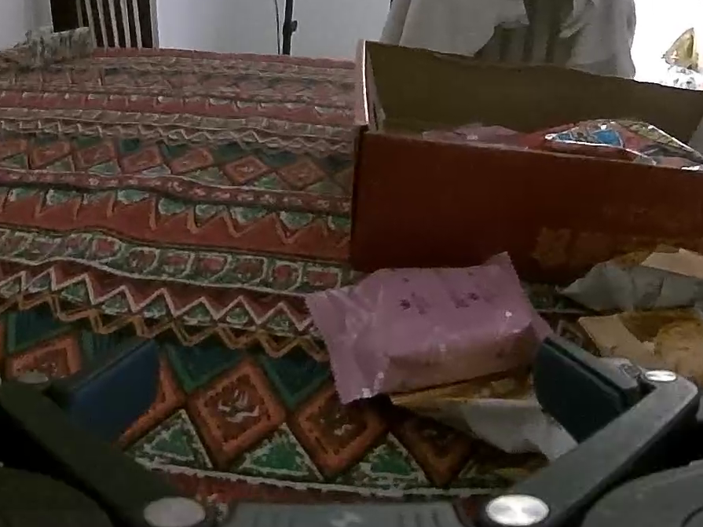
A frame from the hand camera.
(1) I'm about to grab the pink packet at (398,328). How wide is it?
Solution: 8.1 cm
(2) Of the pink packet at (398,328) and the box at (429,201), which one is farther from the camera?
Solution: the box
